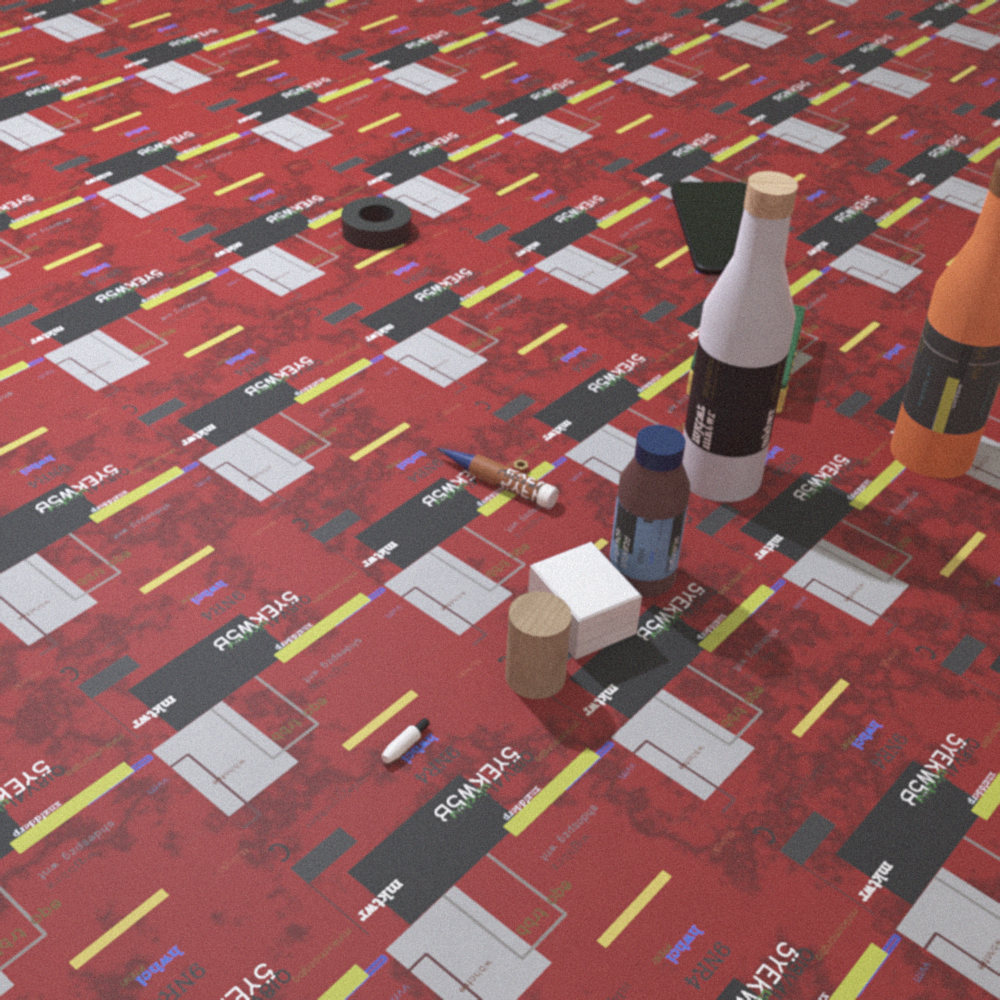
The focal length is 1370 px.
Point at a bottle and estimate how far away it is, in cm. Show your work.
Position in the image: (651, 511)
Opposite edges: (616, 505), (685, 515)
Size in pixels = √((685 - 616)² + (515 - 505)²) = 70 px
True size ≈ 4.3 cm
Depth = focal length × true size / size in pixels = 1370 × 4.3 / 70 = 84.2 cm
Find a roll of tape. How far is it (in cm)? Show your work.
Position in the image: (376, 223)
Opposite edges: (341, 223), (411, 223)
Size in pixels = 411 - 341 = 70 px
True size ≈ 6.1 cm
Depth = focal length × true size / size in pixels = 1370 × 6.1 / 70 = 119.4 cm
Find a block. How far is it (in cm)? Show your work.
Position in the image: (589, 597)
Opposite edges: (558, 555), (616, 640)
Size in pixels = √((616 - 558)² + (640 - 555)²) = 103 px
True size ≈ 6.4 cm
Depth = focal length × true size / size in pixels = 1370 × 6.4 / 103 = 85.1 cm
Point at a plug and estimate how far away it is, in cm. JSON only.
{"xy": [404, 741], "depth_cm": 77.9}
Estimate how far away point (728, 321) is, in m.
0.875
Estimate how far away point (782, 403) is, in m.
1.037
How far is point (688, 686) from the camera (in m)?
0.830
